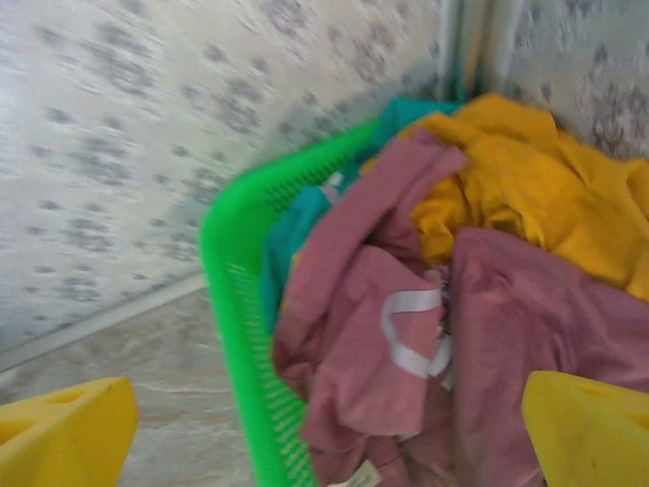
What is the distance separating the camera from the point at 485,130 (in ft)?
0.977

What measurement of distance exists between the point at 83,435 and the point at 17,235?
337 millimetres

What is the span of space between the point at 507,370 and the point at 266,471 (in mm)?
159

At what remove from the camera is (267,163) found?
0.365 m

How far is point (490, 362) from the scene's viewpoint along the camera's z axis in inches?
9.75

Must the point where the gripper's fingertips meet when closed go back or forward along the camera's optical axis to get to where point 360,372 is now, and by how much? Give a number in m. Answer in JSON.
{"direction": "forward", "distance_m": 0.153}

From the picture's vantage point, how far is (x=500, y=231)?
0.890 ft

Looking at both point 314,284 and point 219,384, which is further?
point 219,384

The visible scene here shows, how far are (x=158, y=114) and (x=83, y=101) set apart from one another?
1.89 inches

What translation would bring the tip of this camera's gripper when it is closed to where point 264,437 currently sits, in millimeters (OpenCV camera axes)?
(-40, 86, 153)

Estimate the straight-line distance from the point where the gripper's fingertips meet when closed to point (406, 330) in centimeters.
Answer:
14.0

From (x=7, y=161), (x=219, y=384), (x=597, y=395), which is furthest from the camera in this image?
(x=219, y=384)

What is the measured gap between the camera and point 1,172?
0.935 feet

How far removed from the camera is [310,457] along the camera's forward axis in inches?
10.22

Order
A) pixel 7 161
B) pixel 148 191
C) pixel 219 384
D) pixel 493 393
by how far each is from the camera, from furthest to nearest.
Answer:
pixel 219 384 → pixel 148 191 → pixel 7 161 → pixel 493 393

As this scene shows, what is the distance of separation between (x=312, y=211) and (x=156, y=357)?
0.215 metres

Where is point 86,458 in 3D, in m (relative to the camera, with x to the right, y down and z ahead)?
(-0.047, 0.042, 0.077)

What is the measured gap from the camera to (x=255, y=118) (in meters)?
0.324

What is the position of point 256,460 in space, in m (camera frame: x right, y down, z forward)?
(-0.042, 0.131, 0.238)

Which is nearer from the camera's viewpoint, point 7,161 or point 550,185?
point 550,185

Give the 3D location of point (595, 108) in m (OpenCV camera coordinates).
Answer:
(0.174, -0.088, 0.252)

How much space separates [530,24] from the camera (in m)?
0.277

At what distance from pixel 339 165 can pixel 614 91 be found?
208 millimetres

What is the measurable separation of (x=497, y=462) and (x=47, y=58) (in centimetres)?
36.2

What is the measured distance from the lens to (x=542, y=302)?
25.3cm

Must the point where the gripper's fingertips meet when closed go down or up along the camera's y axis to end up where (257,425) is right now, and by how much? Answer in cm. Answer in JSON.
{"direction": "down", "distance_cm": 8.0}

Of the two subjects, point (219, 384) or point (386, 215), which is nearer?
point (386, 215)
